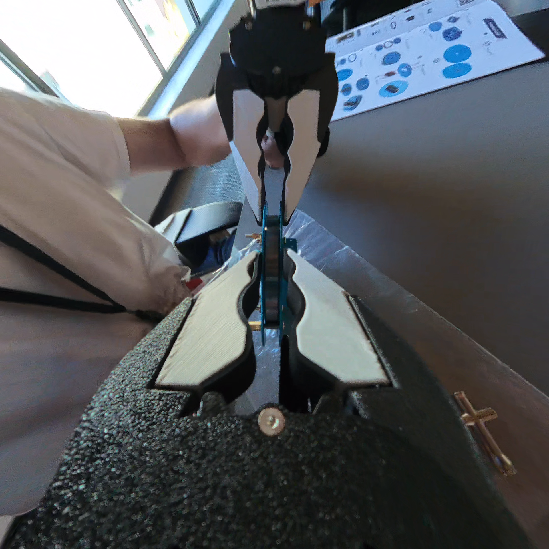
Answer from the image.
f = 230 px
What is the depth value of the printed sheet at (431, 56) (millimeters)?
approx. 360 millimeters

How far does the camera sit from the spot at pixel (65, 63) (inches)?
approx. 60.5 inches

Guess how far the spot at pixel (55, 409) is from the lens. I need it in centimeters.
approx. 24.1 centimeters

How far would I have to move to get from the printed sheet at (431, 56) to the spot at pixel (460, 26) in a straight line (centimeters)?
approx. 7.5 centimeters

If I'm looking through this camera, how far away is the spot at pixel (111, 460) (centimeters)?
approx. 4.7 centimeters

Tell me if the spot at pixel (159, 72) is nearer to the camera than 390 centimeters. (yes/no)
yes

